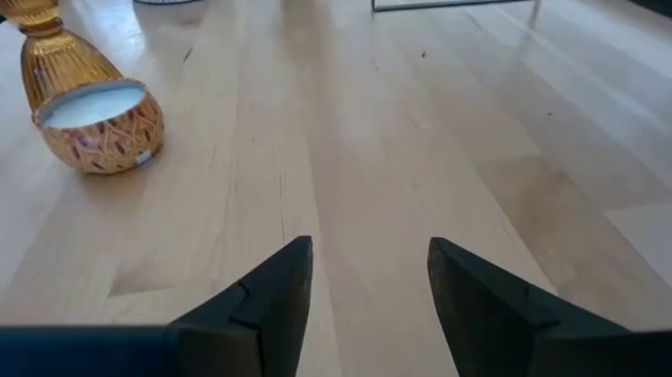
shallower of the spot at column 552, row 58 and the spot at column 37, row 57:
spot at column 37, row 57
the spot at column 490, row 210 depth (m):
0.19
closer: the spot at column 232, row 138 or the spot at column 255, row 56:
spot at column 232, row 138
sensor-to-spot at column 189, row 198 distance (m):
0.20
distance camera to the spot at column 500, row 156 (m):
0.22
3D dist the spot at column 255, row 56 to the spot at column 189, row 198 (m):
0.18
